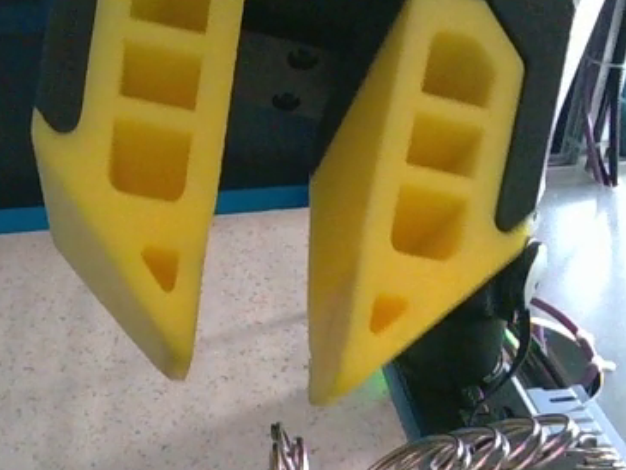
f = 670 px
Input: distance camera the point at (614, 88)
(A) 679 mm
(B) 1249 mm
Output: A
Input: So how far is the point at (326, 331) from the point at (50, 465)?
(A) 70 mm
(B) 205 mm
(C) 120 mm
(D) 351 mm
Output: D
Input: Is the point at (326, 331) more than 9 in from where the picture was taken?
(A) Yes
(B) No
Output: B
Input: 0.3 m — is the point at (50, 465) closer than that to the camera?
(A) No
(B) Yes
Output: A
